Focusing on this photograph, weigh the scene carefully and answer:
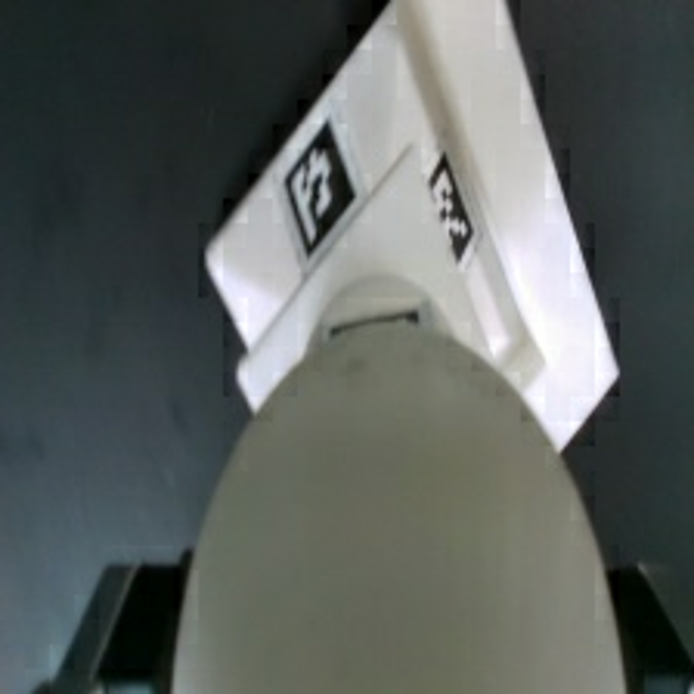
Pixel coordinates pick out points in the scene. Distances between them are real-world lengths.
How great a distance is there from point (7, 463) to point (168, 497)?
2.43 inches

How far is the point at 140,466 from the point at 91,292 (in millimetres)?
43

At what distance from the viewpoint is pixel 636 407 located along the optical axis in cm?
21.1

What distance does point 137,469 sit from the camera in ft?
0.647

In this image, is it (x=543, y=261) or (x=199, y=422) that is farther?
(x=199, y=422)

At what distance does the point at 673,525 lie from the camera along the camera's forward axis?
0.224 metres

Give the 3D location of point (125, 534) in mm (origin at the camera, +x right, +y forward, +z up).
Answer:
(-93, 202, -45)

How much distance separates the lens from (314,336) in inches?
5.02

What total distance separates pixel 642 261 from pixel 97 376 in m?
0.218

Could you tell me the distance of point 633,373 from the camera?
0.209 m

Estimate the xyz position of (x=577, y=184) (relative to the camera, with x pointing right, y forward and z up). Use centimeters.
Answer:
(8.8, 19.2, 3.5)

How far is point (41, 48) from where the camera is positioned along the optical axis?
0.167m

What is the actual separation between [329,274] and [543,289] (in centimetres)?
8.2

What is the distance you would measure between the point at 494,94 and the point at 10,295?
17.6 cm

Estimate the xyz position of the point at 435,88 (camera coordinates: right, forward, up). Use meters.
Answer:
(0.029, 0.168, 0.049)

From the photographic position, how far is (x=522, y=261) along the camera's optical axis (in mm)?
165

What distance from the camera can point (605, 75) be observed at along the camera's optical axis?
18.5cm

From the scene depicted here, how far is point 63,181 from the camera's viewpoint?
0.176 metres

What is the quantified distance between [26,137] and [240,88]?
2.96 inches

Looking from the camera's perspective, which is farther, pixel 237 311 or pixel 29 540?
pixel 29 540

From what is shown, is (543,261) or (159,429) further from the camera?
(159,429)
